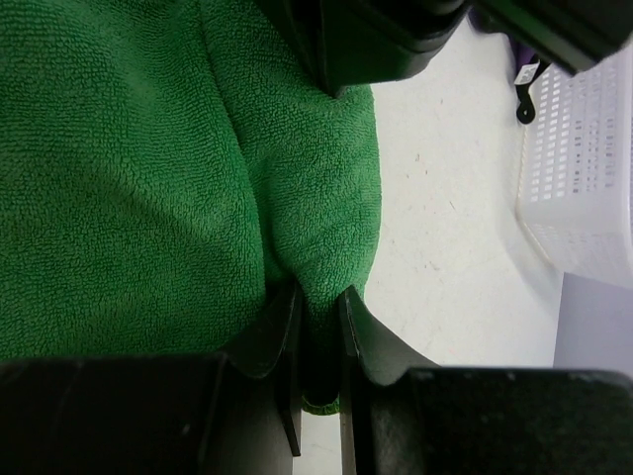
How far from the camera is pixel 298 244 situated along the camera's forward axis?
12.6 centimetres

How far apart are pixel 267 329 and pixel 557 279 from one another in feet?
2.000

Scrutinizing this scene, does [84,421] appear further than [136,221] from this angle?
No

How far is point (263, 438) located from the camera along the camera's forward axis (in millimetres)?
61

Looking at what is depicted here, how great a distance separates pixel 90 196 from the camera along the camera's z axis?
0.336ft

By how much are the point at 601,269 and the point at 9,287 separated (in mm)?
545

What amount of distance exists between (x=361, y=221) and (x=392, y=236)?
0.393 feet

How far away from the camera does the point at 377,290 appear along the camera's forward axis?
0.237m

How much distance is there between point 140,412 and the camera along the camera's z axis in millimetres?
31

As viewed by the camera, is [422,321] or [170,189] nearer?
[170,189]

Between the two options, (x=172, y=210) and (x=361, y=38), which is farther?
(x=172, y=210)

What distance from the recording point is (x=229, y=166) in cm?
12.0

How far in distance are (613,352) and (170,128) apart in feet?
2.256

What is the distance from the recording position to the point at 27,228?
0.318 ft

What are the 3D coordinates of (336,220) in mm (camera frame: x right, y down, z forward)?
(4, -8, 129)

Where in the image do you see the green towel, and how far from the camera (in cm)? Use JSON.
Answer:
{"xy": [129, 178], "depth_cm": 10.4}

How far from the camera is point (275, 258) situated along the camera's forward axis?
0.132 meters

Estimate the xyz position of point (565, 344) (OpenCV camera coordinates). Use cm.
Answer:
(38.2, 16.1, 61.1)
